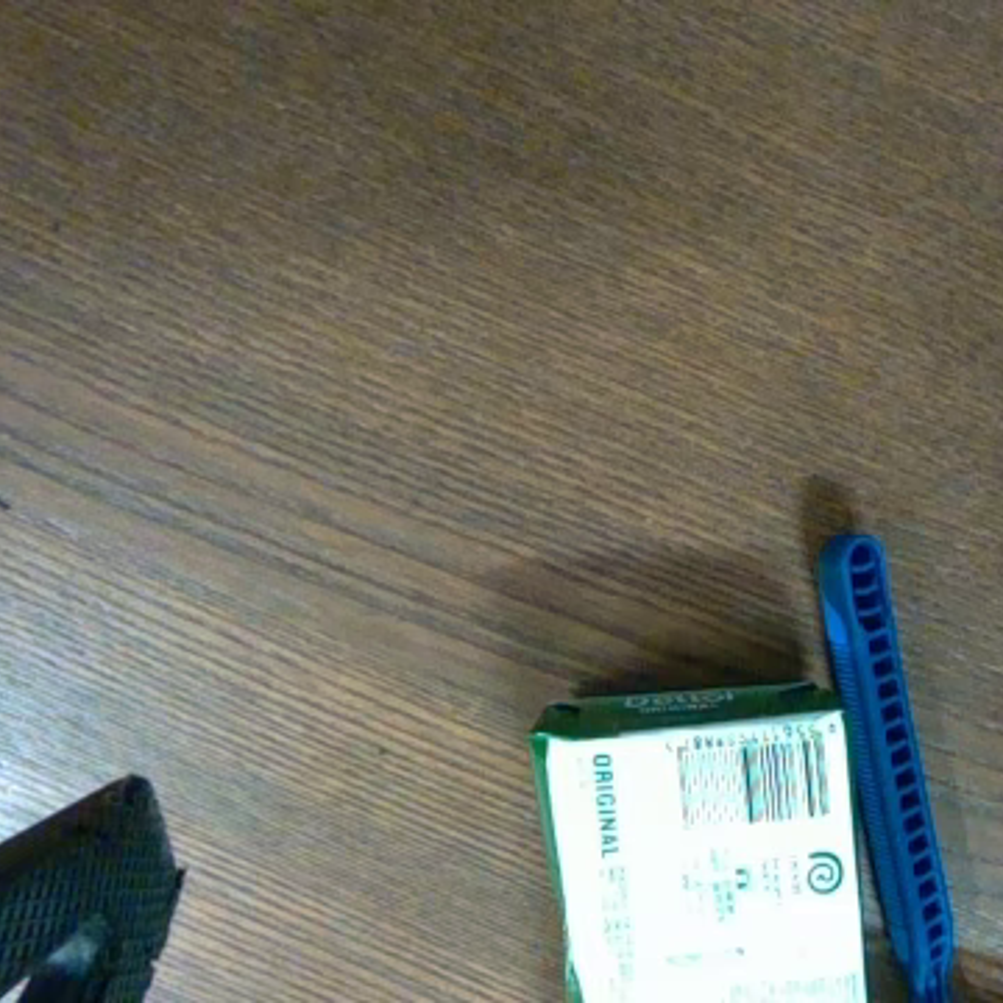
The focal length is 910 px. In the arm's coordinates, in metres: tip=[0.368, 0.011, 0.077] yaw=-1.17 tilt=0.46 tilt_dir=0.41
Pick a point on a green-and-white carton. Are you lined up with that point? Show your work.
Green-and-white carton: pixel (697, 809)
Going straight down, the gripper lands at: (611, 679)
Offset right in the picture: about 0.015 m
Offset up in the picture: about -0.018 m
Picture right, in the arm's axes = (cos(yaw), sin(yaw)) = (cos(-1.17), sin(-1.17)) = (0.390, -0.921)
Picture up, in the arm's axes = (-sin(yaw), cos(yaw)) = (0.921, 0.390)
Move = offset right * picture right + offset up * picture up = 0.015 * (0.390, -0.921) + (-0.018) * (0.921, 0.390) = (-0.011, -0.021) m
Goal = tip + move = (0.368, 0.011) + (-0.011, -0.021) = (0.357, -0.010) m
Distance to move = sqrt((-0.011)^2 + (-0.021)^2) = 0.024 m
Lined up (within 0.02 m)? 0.024 >= 0.02, so no
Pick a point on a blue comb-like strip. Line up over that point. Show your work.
Blue comb-like strip: pixel (851, 561)
Going straight down, the gripper lands at: (611, 679)
Offset right in the picture: about 0.046 m
Offset up in the picture: about 0.023 m
Picture right, in the arm's axes = (cos(yaw), sin(yaw)) = (cos(-1.17), sin(-1.17)) = (0.390, -0.921)
Picture up, in the arm's axes = (-sin(yaw), cos(yaw)) = (0.921, 0.390)
Move = offset right * picture right + offset up * picture up = 0.046 * (0.390, -0.921) + 0.023 * (0.921, 0.390) = (0.039, -0.033) m
Goal = tip + move = (0.368, 0.011) + (0.039, -0.033) = (0.407, -0.022) m
Distance to move = sqrt(0.039^2 + (-0.033)^2) = 0.051 m
Lined up before the move (within 0.02 m)? 0.051 >= 0.02, so no
